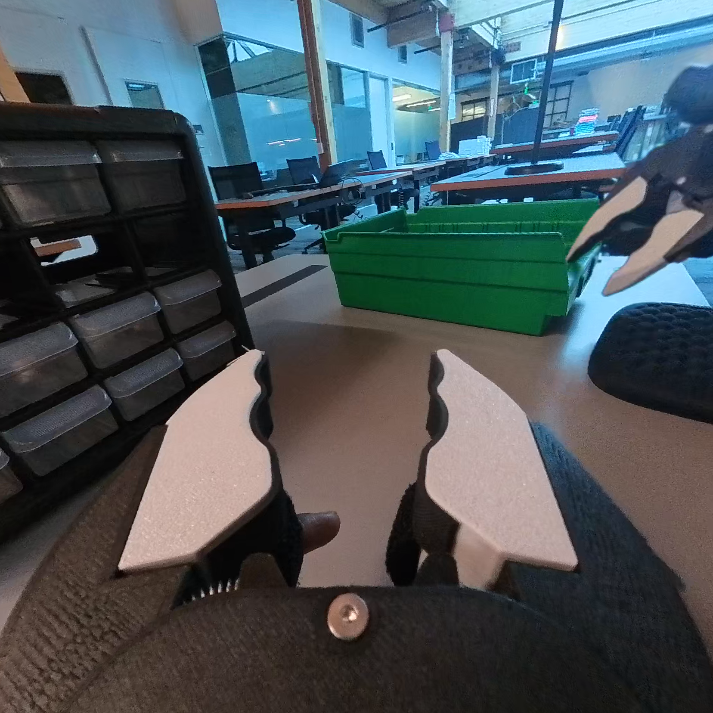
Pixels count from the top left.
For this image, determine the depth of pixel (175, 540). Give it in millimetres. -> 61 mm
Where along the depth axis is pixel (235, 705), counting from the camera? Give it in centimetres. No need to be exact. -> 4 cm
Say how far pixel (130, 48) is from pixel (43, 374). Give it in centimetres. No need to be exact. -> 578 cm
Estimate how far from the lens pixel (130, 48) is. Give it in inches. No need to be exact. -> 164 in
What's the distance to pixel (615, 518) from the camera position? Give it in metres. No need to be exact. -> 0.07 m
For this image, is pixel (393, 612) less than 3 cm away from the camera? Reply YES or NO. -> NO
